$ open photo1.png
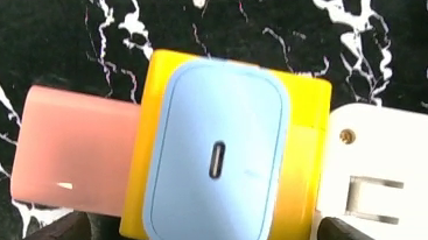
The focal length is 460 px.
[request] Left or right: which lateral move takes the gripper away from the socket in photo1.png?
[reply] left
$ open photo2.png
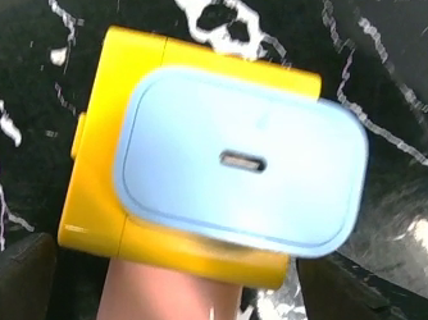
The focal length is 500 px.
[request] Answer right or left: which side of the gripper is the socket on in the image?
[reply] left
